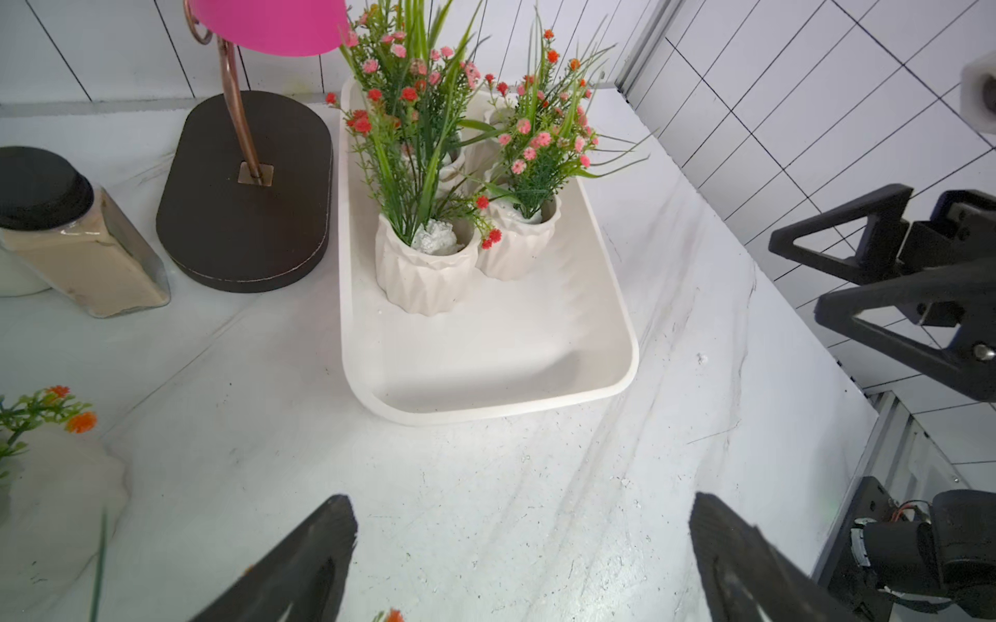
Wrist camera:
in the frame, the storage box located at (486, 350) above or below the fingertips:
above
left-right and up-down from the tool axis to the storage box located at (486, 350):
left 0.025 metres, down 0.100 metres
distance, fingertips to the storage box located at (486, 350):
0.252 metres
